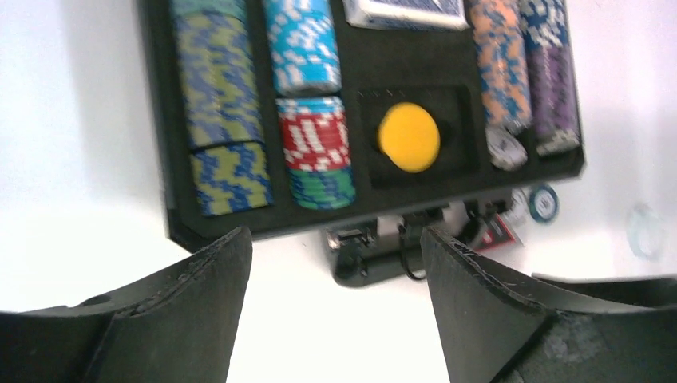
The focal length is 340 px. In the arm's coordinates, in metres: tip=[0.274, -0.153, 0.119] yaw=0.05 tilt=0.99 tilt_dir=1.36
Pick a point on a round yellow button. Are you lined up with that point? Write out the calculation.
Round yellow button: at (407, 129)
Going straight down, the gripper lands at: (301, 228)
Gap right in the picture ≈ 0.083 m
Gap up in the picture ≈ 0.070 m
Picture right, in the arm's axes = (cos(yaw), sin(yaw)) = (cos(0.05), sin(0.05)) = (0.999, 0.050)
Picture up, in the arm's axes = (-sin(yaw), cos(yaw)) = (-0.050, 0.999)
Move = gap right × picture right + gap up × picture up = 0.083 × (0.999, 0.050) + 0.070 × (-0.050, 0.999) = (0.079, 0.074) m
Target = tip + move = (0.274, -0.153) + (0.079, 0.074) = (0.353, -0.079) m
Distance to move = √(0.079² + 0.074²) = 0.108 m
Lined up (within 0.02 m)? 0.108 ≥ 0.02, so no
